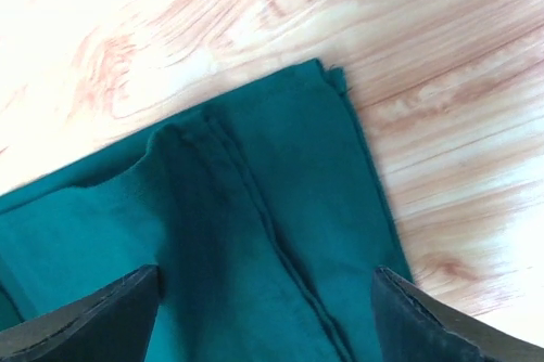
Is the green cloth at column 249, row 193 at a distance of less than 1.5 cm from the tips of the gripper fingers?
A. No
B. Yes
A

